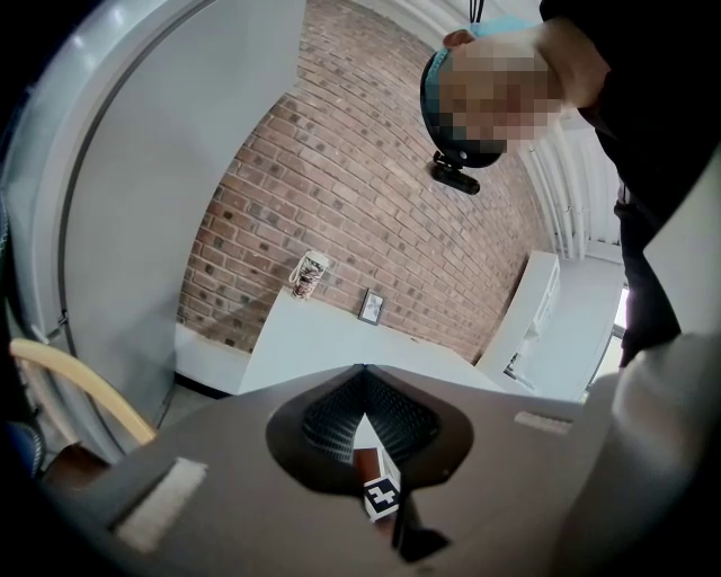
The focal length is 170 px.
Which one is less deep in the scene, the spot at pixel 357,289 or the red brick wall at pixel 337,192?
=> red brick wall at pixel 337,192
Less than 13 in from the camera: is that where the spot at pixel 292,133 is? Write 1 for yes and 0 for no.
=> 0
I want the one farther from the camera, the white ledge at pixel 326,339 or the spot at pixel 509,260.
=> spot at pixel 509,260
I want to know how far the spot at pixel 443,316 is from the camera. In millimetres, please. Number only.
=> 1020
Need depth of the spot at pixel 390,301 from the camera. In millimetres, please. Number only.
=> 850
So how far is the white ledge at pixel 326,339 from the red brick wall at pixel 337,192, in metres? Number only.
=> 0.548
